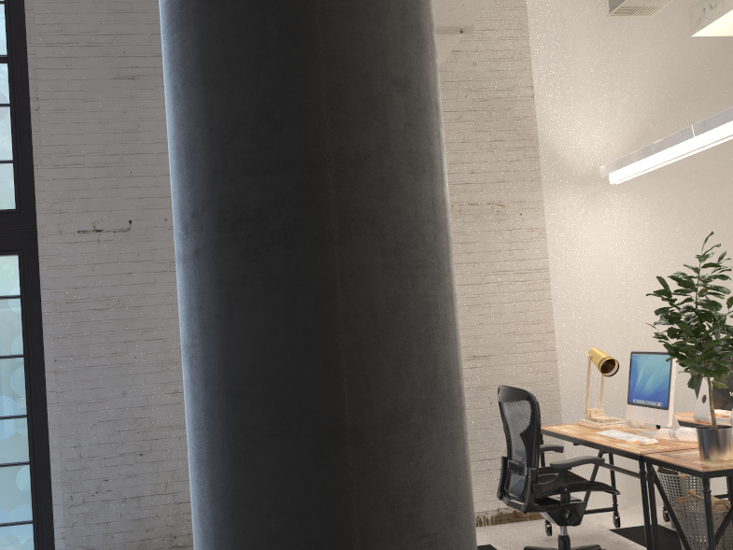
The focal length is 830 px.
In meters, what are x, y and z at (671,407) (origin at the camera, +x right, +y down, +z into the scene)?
(1.69, 0.73, 4.58)

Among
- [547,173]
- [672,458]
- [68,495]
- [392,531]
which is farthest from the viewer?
[547,173]

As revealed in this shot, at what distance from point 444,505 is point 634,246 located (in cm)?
534

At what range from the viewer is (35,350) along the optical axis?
18.9ft

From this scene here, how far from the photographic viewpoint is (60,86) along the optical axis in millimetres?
5677

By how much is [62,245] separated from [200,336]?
455cm

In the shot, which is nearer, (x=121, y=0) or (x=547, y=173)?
(x=121, y=0)

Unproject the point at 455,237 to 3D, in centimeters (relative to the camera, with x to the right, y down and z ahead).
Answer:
(65, -27, 610)

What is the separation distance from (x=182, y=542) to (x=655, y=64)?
499 centimetres

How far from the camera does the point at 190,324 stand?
1.44 metres

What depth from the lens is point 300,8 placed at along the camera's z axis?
136 cm

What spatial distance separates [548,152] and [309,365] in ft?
17.3

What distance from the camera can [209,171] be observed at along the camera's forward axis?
140cm

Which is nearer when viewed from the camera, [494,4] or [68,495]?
[68,495]

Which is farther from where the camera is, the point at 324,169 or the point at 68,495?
the point at 68,495

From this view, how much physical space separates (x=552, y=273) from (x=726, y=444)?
2520 mm

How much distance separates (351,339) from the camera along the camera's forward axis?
1.33 m

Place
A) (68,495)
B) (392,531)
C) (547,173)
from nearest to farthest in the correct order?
(392,531), (68,495), (547,173)

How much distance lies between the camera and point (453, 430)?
4.72 feet

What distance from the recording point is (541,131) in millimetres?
6285

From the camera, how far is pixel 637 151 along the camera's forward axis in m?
5.46

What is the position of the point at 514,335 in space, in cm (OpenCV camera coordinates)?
(109, 45, 611)

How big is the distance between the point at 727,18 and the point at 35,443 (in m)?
5.17
